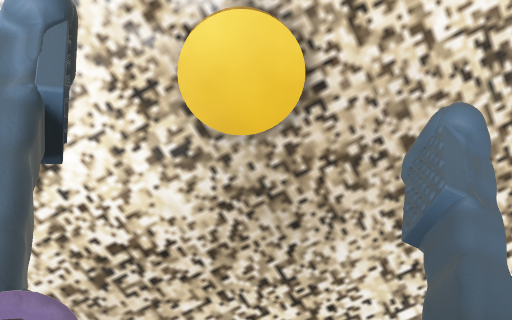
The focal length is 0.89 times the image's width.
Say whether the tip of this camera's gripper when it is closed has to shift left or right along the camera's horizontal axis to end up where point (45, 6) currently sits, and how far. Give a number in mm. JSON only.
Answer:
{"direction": "left", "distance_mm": 50}

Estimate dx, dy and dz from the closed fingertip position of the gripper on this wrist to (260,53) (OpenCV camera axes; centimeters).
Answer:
(0.1, -2.2, 5.0)

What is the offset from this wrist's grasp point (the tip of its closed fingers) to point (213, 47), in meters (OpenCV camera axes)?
(-0.018, -0.023, 0.048)

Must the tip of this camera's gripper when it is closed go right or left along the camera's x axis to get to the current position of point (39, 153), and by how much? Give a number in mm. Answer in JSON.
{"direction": "left", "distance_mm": 45}

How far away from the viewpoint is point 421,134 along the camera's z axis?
0.450ft

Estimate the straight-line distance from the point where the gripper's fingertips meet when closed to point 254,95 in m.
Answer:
0.057

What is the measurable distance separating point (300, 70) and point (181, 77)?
48 millimetres

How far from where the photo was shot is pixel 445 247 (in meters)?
0.103

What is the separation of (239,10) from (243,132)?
1.98 inches

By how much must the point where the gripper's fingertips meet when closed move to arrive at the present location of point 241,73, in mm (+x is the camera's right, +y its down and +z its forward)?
(-7, -14, 53)

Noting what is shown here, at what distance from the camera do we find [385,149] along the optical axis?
8.45 inches

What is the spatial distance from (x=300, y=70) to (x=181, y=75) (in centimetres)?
4.8

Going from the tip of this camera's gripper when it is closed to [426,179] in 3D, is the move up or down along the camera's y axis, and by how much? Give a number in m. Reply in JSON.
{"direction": "down", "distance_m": 0.026}

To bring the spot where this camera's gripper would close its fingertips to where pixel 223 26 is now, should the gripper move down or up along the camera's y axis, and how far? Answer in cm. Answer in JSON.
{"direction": "up", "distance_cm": 3.1}

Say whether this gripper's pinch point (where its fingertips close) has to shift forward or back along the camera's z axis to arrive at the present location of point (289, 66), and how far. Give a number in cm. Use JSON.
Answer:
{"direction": "forward", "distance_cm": 5.3}

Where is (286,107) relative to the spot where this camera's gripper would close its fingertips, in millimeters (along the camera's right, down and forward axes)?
(12, -1, 60)

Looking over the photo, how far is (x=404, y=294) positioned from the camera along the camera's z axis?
25.2 centimetres

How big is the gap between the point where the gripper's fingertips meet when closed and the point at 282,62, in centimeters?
5.6

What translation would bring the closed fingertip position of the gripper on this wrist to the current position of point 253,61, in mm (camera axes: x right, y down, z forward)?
(-2, -19, 51)

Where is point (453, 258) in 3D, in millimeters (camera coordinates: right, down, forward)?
(42, 21, 98)
